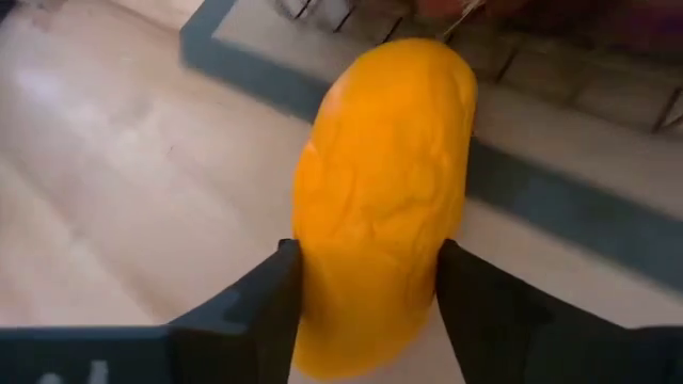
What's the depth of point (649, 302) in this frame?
11.1 cm
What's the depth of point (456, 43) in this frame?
16.1 cm
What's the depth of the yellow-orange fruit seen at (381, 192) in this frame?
9.5 cm
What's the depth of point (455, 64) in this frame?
11.0 cm
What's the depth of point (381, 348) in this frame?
10.2 cm
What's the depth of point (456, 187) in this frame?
10.3 cm
